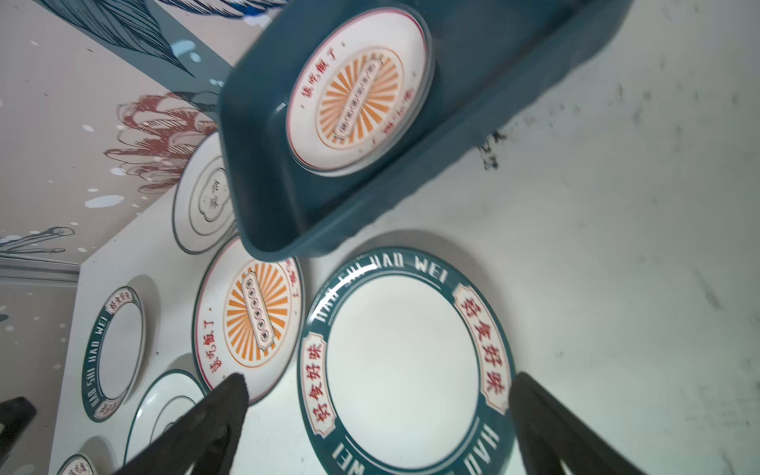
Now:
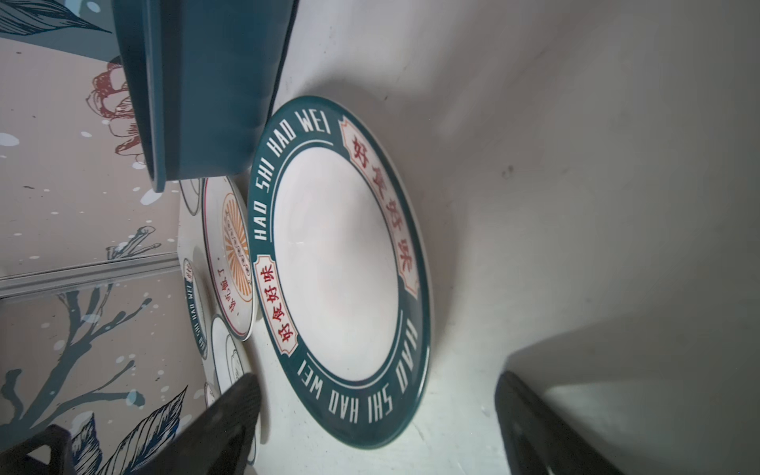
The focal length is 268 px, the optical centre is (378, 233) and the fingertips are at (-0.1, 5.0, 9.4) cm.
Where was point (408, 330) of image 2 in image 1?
[484, 432]
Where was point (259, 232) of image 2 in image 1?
[320, 314]
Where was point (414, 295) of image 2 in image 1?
[500, 411]
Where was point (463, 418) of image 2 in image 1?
out of view
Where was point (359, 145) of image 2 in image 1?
[472, 304]
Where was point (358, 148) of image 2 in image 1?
[469, 304]
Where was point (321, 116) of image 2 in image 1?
[441, 271]
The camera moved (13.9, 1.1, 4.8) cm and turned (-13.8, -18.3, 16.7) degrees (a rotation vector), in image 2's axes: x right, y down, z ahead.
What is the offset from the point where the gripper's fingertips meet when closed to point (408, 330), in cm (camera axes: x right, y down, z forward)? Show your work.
Match in image 1: (484, 432)
Lens distortion: small
Corrected for the turn = (484, 432) rotated by (13.8, 18.3, -16.7) degrees = (629, 325)
Disparity in x = 629 - 408 = 221 px
Pixels from centre = 629 - 378 = 251 px
Depth = (focal length * move right - pixels from centre * move ahead) / disparity = (268 * 13.9 - 251 * 4.8) / 221 = (3725.2 - 1204.8) / 221 = 2520.4 / 221 = 11.4 cm
Right of the camera ≈ 1.3 cm
Down from the camera ≈ 3.9 cm
From the fingertips = (right, down, depth) - fingertips = (1.3, 3.9, 11.4) - (-0.1, 5.0, 9.4) = (1.4, -1.1, 2.0) cm
Between the fingers? no
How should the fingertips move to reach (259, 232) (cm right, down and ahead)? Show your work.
Match in image 1: (320, 314)
Lens distortion: small
Corrected for the turn = (320, 314) rotated by (13.8, 18.3, -16.7) degrees = (422, 247)
Disparity in x = 422 - 259 = 163 px
Pixels from centre = 422 - 378 = 44 px
Depth = (focal length * move right - pixels from centre * move ahead) / disparity = (268 * 13.9 - 44 * 4.8) / 163 = (3725.2 - 211.2) / 163 = 3514 / 163 = 21.6 cm
Right of the camera = (x - centre x) * depth / focal length = (259 - 378) * 21.6 / 268 = -9.6 cm
Down from the camera = (y - centre y) * depth / focal length = (232 - 233) * 21.6 / 268 = -0.1 cm
From the fingertips = (right, down, depth) - fingertips = (-9.6, -0.1, 21.6) - (-0.1, 5.0, 9.4) = (-9.5, -5.1, 12.2) cm
Between the fingers? no
